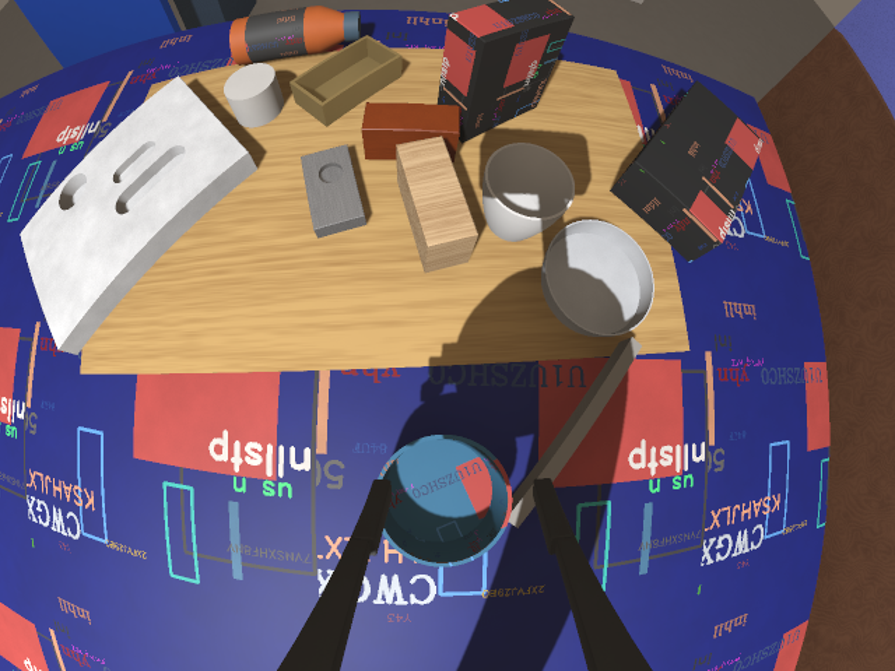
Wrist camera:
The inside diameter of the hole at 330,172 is 1.8 centimeters.
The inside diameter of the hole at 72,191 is 3.7 centimeters.
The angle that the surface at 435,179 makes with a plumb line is 90 deg.
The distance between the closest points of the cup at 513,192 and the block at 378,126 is 3.5 centimeters.
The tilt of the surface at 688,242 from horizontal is 90 deg.
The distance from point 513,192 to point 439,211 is 8.0 centimeters.
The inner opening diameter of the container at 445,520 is 7.0 centimeters.
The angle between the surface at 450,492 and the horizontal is 0 deg.
